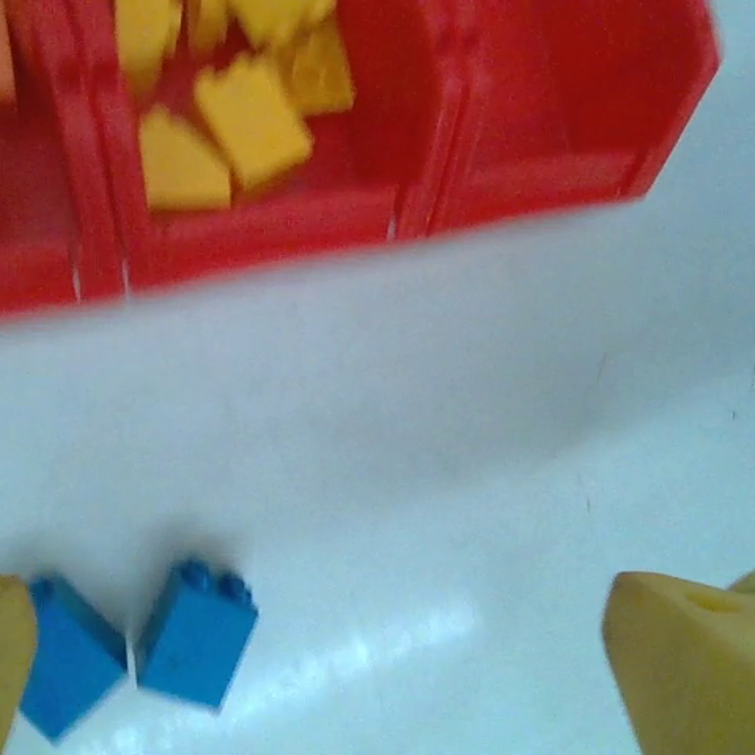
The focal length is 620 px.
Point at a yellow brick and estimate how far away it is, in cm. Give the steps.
Location: (255, 125)
Opposite edges: (227, 69), (281, 174)
Span in the image = √((281 - 227)² + (174 - 69)²) = 118 px
True span ≈ 4.3 cm
Depth = focal length · true span / span in the image = 620 · 4.3 / 118 = 22.6 cm
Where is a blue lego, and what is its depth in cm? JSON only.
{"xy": [192, 640], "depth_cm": 21.9}
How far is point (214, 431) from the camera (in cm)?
25.6
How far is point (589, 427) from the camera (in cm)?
31.3
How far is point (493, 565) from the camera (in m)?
0.29
